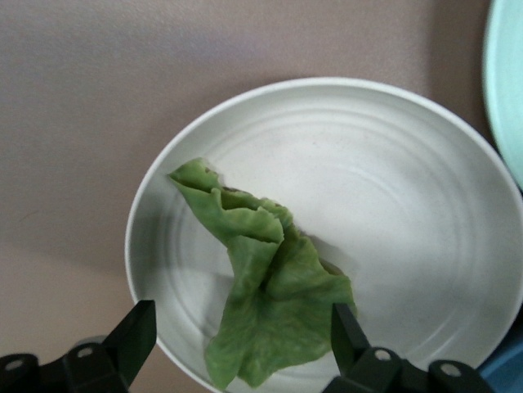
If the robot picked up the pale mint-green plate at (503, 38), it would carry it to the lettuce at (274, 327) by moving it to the left in the frame.
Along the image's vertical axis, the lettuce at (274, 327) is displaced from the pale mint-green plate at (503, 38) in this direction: down.
